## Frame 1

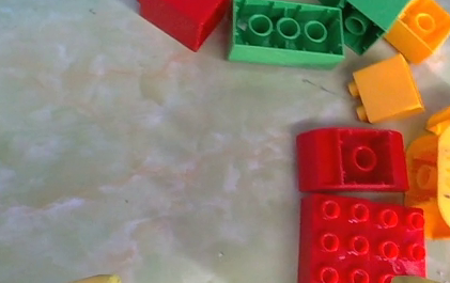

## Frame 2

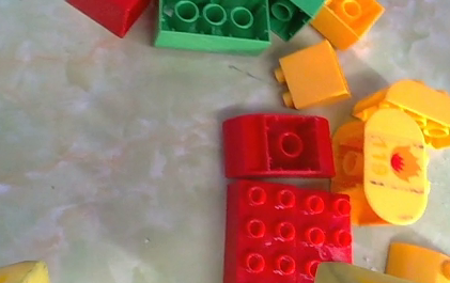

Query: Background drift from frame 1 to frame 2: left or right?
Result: Left.
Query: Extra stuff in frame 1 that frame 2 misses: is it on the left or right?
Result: Left.
